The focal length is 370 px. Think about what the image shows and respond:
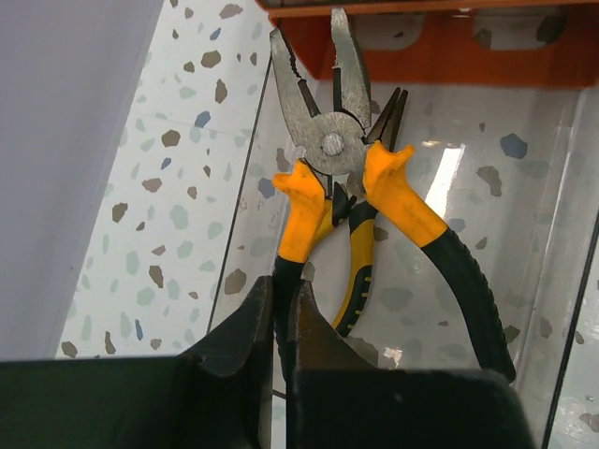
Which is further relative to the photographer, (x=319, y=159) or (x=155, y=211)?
(x=155, y=211)

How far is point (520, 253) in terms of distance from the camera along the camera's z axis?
0.199m

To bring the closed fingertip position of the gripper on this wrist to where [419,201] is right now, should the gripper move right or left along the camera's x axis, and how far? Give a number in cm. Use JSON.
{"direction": "right", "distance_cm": 4.6}

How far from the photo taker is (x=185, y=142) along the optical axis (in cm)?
29.0

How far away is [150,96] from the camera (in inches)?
12.15

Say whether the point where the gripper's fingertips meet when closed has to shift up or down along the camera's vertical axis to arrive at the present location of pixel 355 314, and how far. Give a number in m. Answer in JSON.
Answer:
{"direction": "down", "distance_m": 0.027}

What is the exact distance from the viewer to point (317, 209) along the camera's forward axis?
0.402 ft

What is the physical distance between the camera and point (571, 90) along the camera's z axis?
19.8cm

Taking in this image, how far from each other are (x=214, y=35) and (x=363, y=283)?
9.01 inches

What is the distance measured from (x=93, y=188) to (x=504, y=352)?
0.335 meters

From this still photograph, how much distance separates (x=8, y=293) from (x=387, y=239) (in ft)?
1.028

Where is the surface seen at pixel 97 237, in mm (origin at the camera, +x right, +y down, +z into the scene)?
(-180, 8, 314)

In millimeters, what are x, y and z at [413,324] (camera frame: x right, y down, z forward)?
(64, 57, 216)

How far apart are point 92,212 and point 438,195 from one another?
288 mm

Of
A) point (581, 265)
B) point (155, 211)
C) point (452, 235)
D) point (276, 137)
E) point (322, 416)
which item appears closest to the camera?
point (322, 416)

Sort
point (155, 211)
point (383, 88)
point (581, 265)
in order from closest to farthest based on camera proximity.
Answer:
1. point (581, 265)
2. point (383, 88)
3. point (155, 211)

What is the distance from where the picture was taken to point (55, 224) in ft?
1.058

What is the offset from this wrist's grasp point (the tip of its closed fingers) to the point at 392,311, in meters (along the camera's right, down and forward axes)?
(0.061, 0.026, 0.072)

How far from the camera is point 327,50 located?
0.807 ft

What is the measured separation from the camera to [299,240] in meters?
0.126

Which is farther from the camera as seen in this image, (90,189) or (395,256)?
(90,189)

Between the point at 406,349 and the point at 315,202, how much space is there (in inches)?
5.35

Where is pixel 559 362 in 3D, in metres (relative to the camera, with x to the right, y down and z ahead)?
(0.132, 0.070, 0.188)

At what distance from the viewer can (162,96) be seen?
0.997 ft

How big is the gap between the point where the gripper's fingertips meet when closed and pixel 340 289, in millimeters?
92

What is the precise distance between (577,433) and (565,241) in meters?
0.097

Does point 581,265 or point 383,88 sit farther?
point 383,88
